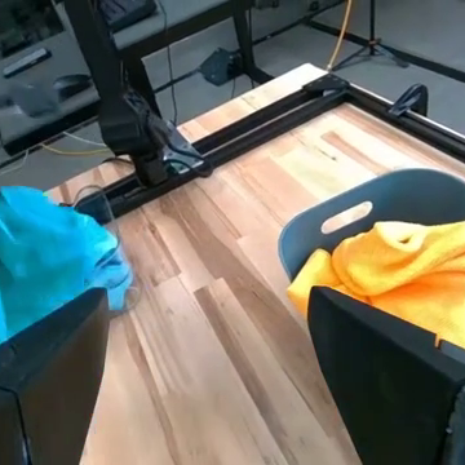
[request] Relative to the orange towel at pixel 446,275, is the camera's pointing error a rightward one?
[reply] no
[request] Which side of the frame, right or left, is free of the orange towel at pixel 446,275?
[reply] left
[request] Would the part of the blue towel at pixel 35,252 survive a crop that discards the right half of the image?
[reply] yes
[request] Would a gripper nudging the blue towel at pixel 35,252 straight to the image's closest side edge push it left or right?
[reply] left
